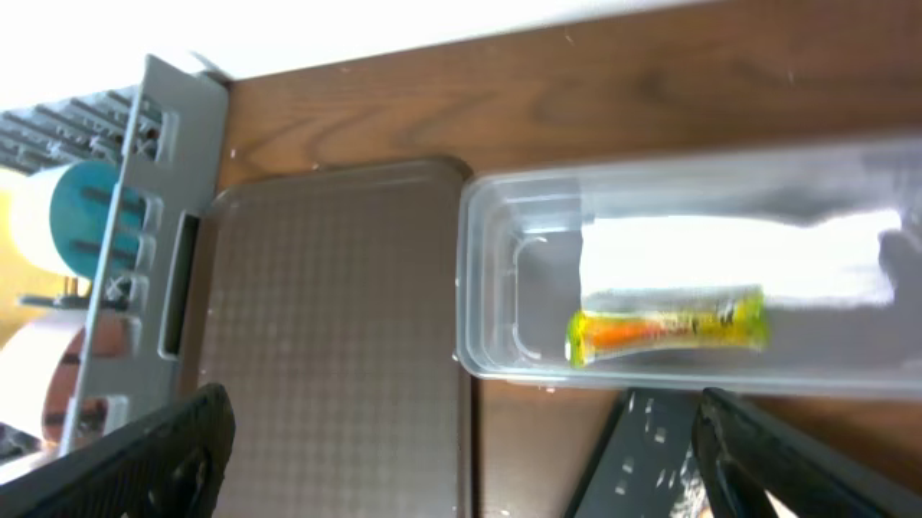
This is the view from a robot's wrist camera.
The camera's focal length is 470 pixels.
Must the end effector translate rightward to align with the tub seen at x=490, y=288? yes
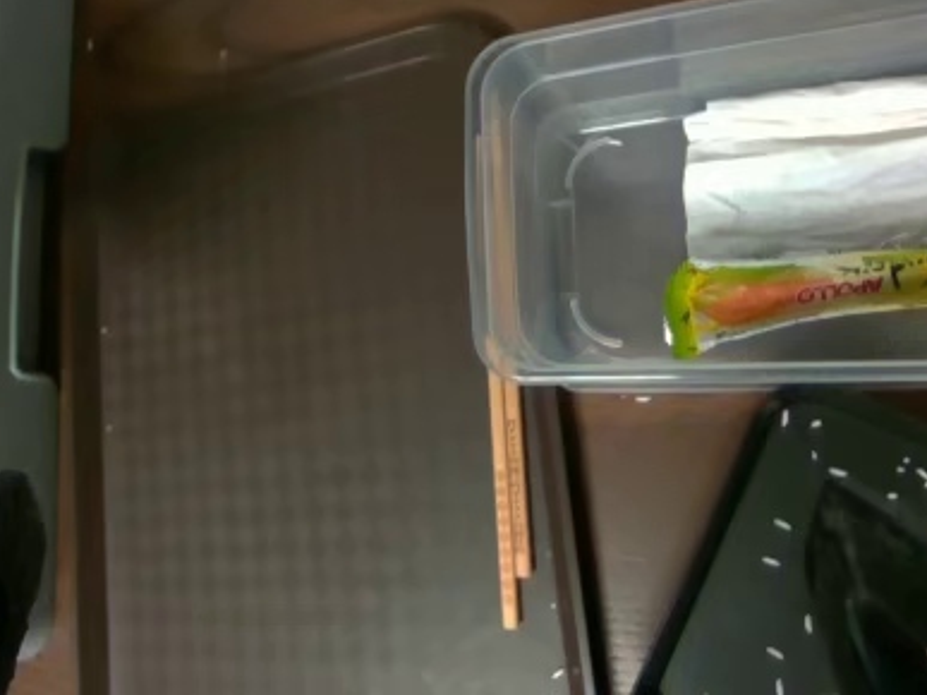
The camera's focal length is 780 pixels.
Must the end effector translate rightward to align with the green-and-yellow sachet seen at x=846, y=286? yes
